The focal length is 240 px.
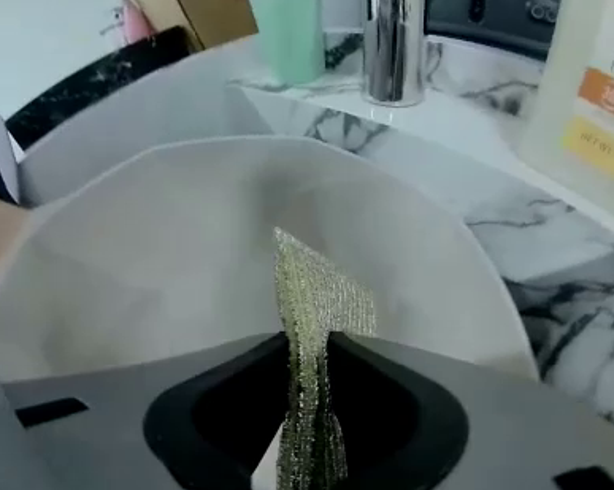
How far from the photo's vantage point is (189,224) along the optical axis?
0.189 metres

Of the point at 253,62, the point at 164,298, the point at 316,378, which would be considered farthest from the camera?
the point at 253,62

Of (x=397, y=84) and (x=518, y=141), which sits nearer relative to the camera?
(x=518, y=141)

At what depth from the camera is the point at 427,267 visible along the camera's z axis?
5.79 inches

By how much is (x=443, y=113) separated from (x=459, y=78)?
0.044 m

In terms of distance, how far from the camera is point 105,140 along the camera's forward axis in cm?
19.0

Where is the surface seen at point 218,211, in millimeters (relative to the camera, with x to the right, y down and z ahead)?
(-76, -27, 197)

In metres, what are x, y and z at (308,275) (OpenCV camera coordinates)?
(0.001, 0.014, 0.113)

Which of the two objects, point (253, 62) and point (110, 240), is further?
point (253, 62)

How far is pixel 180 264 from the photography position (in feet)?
0.624

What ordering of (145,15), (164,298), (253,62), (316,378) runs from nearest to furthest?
(316,378) → (164,298) → (253,62) → (145,15)

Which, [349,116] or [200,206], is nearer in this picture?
[349,116]

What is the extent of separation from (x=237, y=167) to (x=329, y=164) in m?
0.073

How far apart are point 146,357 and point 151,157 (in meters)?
0.159

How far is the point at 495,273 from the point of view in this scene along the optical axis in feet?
0.389

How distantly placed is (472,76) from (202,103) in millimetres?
277

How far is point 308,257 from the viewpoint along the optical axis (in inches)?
4.59

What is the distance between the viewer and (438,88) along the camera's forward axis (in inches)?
6.11

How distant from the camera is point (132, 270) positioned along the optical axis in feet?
0.555

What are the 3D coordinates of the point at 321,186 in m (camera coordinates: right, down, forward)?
(0.011, -0.047, 0.187)

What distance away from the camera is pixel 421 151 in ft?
0.430

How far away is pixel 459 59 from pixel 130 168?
0.858ft

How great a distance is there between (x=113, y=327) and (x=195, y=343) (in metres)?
0.067
